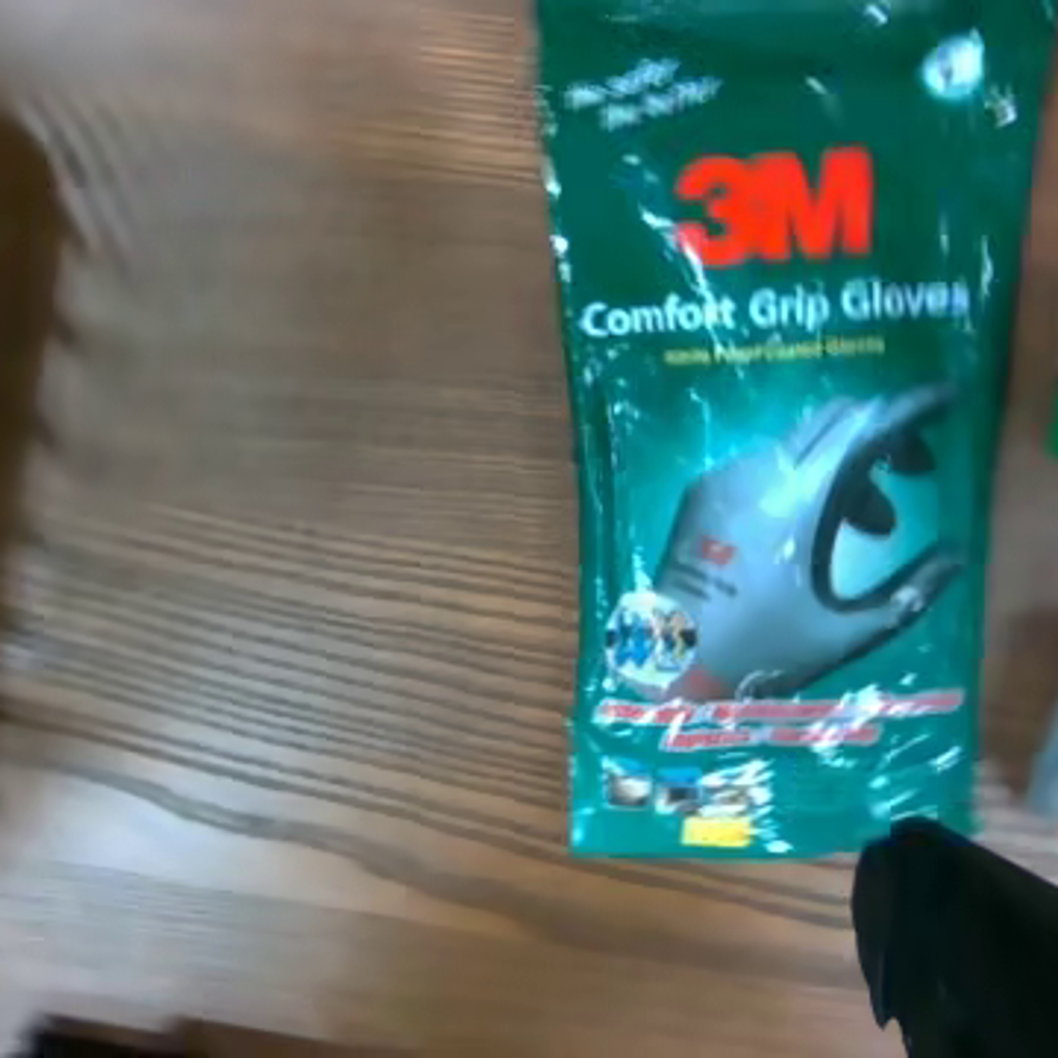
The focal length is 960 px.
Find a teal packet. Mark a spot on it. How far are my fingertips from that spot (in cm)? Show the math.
Where the fingertips would meet: pixel (412, 870), depth ~ 9.5 cm
Teal packet: pixel (789, 136), depth ~ 27.1 cm
Forward = object depth - fingertip depth = 27.1 - 9.5 = 17.6 cm
Right of the fingertips ~ 10.6 cm
Down from the fingertips ~ -14.7 cm
Total distance = sqrt(forward**2 + right**2 + down**2) = sqrt(17.6**2 + 10.6**2 + (-14.7)**2) = 25.3 cm
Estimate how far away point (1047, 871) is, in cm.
33.8
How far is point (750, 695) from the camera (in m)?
0.31
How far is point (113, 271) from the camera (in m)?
0.32
